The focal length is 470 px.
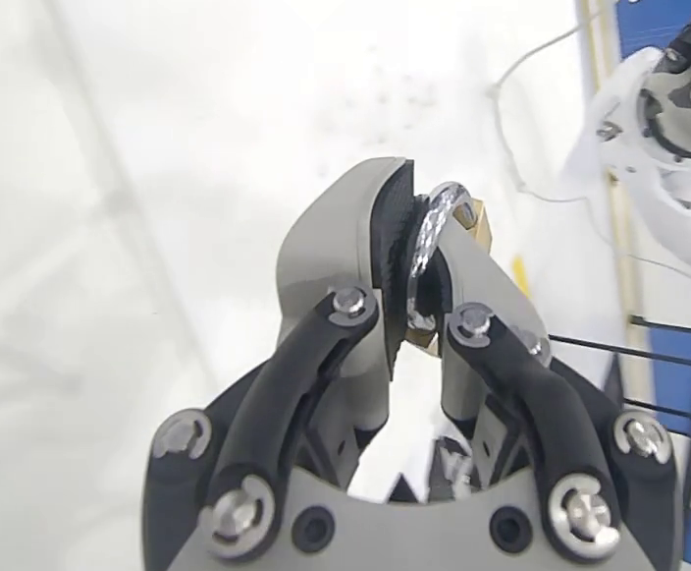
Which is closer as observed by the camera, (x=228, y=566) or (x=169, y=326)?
(x=228, y=566)

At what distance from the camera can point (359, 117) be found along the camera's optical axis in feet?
0.86

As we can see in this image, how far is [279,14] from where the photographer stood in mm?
209

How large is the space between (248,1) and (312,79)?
0.158ft

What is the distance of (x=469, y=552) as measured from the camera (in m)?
0.06

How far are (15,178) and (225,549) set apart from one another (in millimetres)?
142

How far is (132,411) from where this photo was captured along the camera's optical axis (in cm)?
20.2

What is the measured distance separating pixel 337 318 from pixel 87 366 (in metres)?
0.14

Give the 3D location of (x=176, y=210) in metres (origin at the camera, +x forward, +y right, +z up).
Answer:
(0.196, -0.067, 0.030)

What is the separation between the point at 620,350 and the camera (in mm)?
2076

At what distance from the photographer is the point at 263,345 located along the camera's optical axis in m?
0.25

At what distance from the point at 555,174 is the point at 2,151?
1.835 ft

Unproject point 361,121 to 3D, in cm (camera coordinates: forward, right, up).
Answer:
(26.5, 0.8, 9.5)

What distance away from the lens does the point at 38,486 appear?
18.2cm

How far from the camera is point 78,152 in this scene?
0.17 m

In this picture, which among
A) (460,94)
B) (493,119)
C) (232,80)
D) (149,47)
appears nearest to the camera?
(149,47)

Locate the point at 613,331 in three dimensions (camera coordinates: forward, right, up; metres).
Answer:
(3.976, 2.380, -0.442)

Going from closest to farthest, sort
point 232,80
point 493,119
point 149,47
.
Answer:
1. point 149,47
2. point 232,80
3. point 493,119

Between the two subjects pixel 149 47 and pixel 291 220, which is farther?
pixel 291 220

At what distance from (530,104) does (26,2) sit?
1.461 ft

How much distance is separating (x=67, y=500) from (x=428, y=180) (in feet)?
0.85

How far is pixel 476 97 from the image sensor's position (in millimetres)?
366
